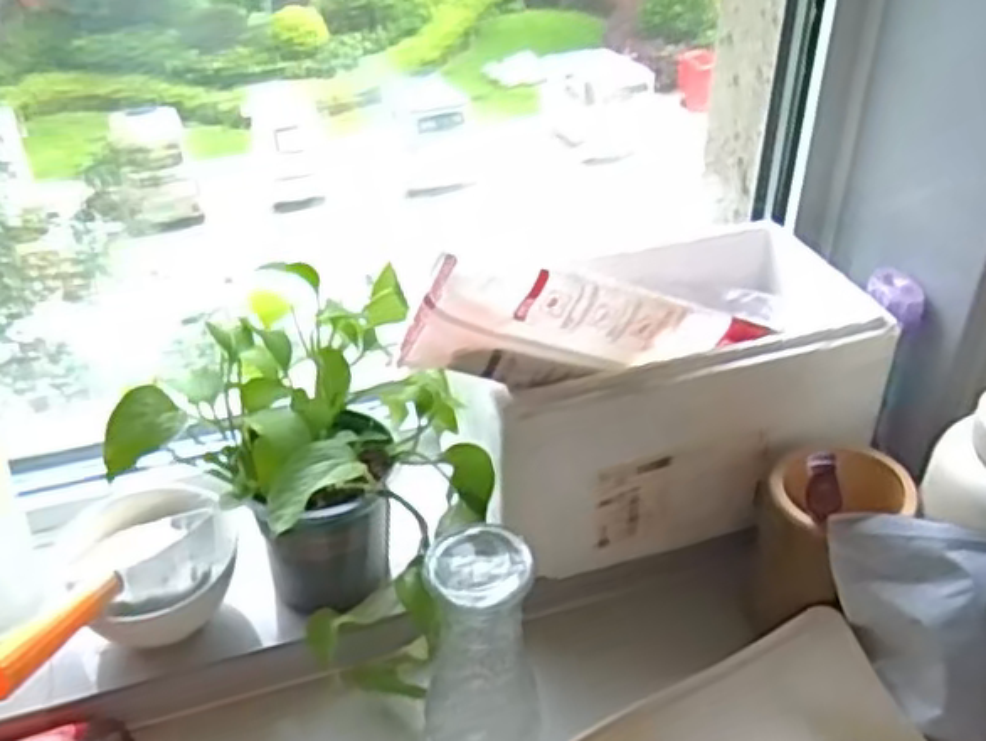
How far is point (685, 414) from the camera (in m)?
0.66
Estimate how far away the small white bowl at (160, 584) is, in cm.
65.5
